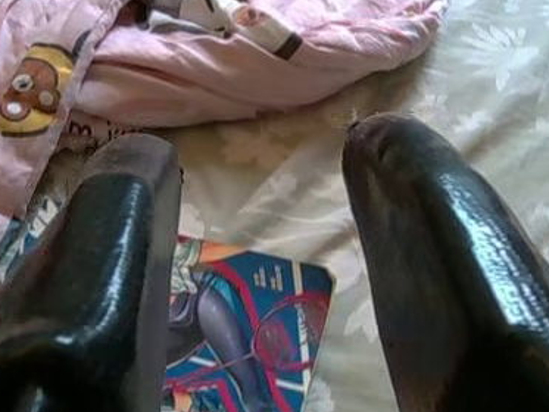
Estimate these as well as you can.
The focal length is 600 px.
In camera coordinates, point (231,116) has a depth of 0.44 metres.
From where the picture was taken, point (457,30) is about 0.53 metres away.
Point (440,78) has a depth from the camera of 0.49 metres.
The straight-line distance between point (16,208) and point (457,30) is 0.40 metres.
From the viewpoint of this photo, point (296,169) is 0.43 metres away.
